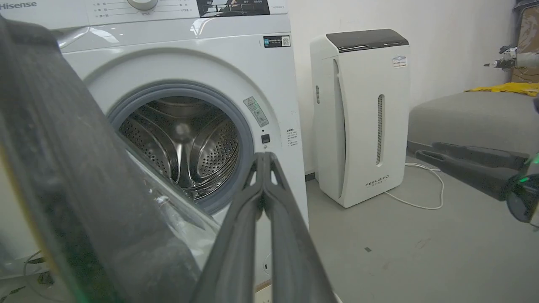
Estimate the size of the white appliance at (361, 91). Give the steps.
Physical span ~ 73.4 cm
Endpoints: (359, 31), (365, 199)
Span in pixels = sqrt((365 - 359)**2 + (199 - 31)**2) = 168 px
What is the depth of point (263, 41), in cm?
45.9
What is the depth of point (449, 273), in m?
0.595
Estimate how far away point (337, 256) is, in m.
0.722
